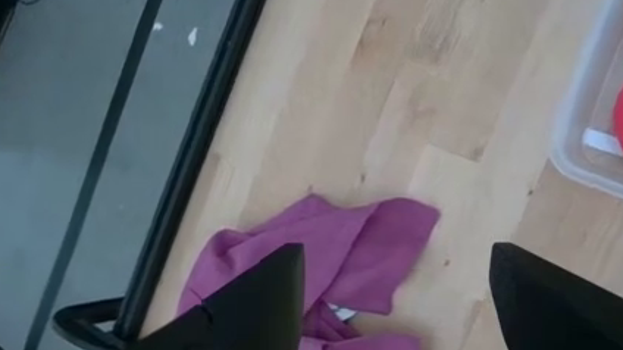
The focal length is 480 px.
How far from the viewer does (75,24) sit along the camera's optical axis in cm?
194.9

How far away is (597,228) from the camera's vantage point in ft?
1.063

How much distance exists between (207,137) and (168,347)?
0.441 meters

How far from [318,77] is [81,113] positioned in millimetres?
1695

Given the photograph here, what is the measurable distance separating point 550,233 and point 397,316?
0.459ft

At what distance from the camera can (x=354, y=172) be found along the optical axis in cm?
41.9

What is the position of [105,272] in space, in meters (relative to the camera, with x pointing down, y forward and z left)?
(0.349, 1.756, 0.727)

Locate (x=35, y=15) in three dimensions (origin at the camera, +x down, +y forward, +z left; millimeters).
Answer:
(-654, 2074, 1123)

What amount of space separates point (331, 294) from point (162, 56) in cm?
150.5

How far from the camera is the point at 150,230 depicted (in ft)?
1.638

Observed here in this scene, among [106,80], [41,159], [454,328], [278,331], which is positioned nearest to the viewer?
[278,331]

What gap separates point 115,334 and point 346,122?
0.327m

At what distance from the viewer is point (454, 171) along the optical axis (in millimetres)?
377

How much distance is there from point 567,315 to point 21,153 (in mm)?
2322

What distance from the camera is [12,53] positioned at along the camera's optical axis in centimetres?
213.2

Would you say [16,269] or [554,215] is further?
[16,269]

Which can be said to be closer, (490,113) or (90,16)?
(490,113)

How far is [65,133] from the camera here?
1.925 meters

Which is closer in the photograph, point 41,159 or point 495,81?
point 495,81

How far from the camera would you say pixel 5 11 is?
216.7cm

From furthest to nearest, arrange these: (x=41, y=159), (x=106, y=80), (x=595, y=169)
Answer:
1. (x=41, y=159)
2. (x=106, y=80)
3. (x=595, y=169)

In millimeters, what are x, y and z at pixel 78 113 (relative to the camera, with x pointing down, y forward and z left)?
(-230, 1897, 876)

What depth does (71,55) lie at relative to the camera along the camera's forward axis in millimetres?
1949
